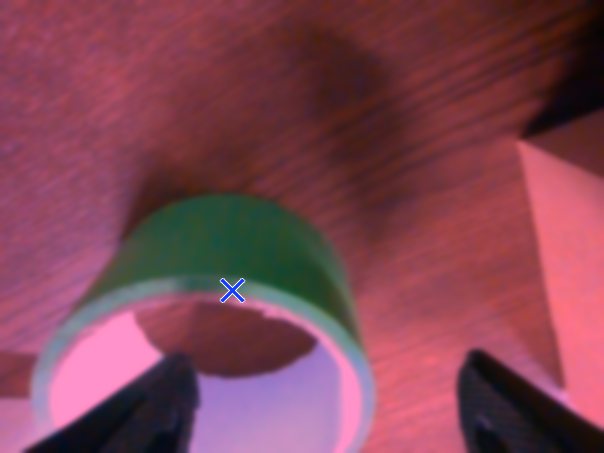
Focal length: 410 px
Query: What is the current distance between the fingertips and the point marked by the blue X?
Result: Approximately 29 mm.
